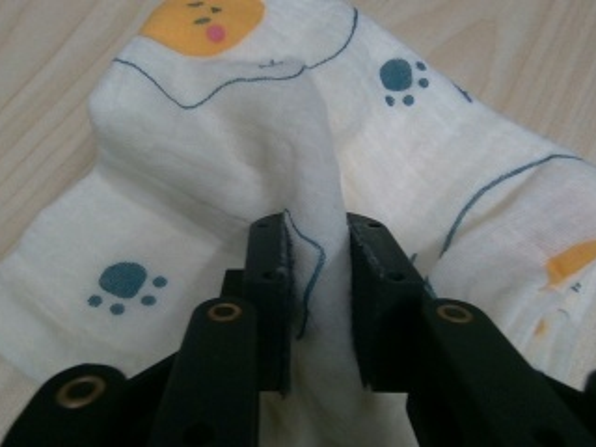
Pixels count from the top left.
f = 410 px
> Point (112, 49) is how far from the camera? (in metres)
0.134 m
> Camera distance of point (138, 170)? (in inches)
3.9 in
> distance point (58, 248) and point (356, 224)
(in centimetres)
7.1 cm
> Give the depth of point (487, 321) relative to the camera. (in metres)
0.069 m
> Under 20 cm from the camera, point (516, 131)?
yes
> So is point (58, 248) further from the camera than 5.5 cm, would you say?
yes
